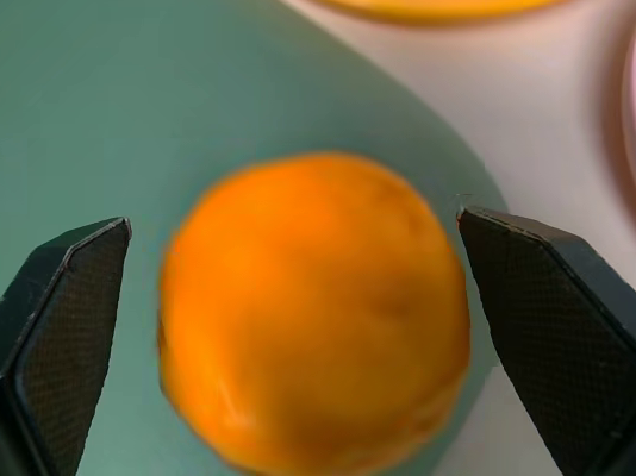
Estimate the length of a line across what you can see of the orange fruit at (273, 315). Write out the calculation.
Actual size ≈ 5.6 cm
Edges: (160, 315), (468, 315)
Size in pixels = 468 - 160 = 308 px
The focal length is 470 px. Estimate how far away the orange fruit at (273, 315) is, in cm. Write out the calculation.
Distance from the camera = focal length × actual size / size in pixels = 470 × 5.6 / 308 = 8.5 cm
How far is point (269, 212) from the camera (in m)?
0.09
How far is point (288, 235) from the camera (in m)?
0.08
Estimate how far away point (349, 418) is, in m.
0.07
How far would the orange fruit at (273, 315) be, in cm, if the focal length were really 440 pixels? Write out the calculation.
Distance from the camera = focal length × actual size / size in pixels = 440 × 5.6 / 308 = 8.0 cm
